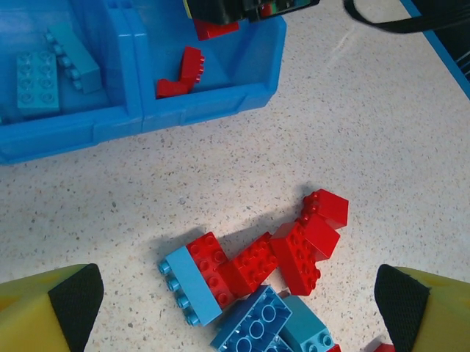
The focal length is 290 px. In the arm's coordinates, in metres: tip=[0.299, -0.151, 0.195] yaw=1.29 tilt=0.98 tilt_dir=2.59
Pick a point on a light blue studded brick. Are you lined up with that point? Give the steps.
Light blue studded brick: at (37, 67)
Where the gripper would land if lowered straight down: (161, 301)
Offset right in the picture ≈ -0.143 m
Offset up in the picture ≈ 0.198 m
Picture right, in the arm's axes = (cos(yaw), sin(yaw)) = (cos(1.29), sin(1.29)) = (0.277, 0.961)
Picture up, in the arm's axes = (-sin(yaw), cos(yaw)) = (-0.961, 0.277)
Move = offset right × picture right + offset up × picture up = -0.143 × (0.277, 0.961) + 0.198 × (-0.961, 0.277) = (-0.230, -0.083) m
New position = tip + move = (0.299, -0.151) + (-0.230, -0.083) = (0.069, -0.234) m
Distance to move = √((-0.230)² + (-0.083)²) = 0.245 m
Lined up (within 0.02 m)? 0.245 ≥ 0.02, so no
